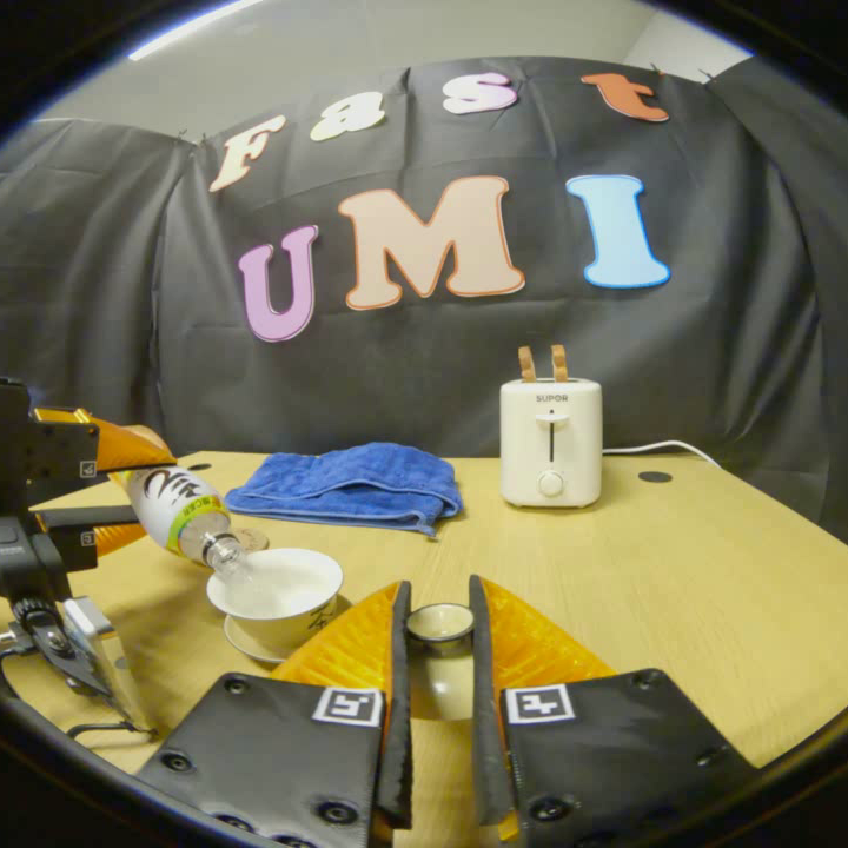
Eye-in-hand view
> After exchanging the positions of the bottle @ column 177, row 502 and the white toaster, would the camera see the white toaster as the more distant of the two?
No.
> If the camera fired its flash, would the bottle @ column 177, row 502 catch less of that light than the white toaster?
No.
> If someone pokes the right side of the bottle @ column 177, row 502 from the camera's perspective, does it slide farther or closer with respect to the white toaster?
Farther.
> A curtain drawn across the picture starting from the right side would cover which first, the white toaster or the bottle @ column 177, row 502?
The white toaster.
